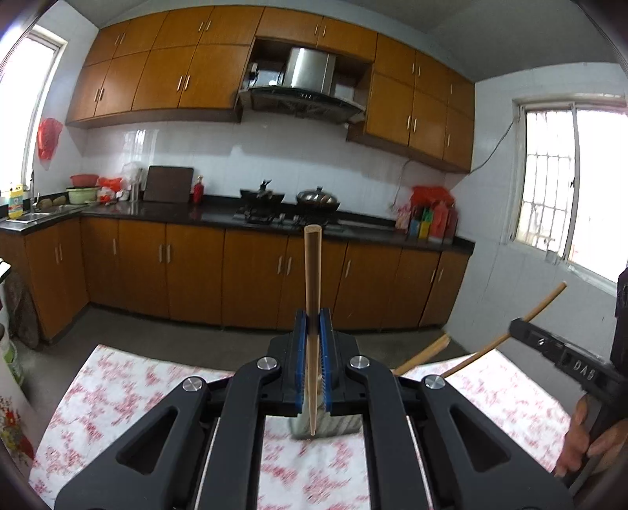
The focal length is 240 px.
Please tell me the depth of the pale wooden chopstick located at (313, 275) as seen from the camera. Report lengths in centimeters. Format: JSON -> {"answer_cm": 10.4}
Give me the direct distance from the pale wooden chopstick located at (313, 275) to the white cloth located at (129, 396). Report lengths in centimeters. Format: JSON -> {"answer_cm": 45.4}
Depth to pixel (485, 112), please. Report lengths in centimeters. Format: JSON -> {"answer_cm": 144.3}
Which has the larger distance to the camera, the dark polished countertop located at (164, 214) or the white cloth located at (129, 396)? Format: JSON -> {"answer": "dark polished countertop"}
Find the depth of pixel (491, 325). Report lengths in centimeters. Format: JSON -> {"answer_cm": 140.7}
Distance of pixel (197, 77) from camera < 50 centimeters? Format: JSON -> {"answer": false}
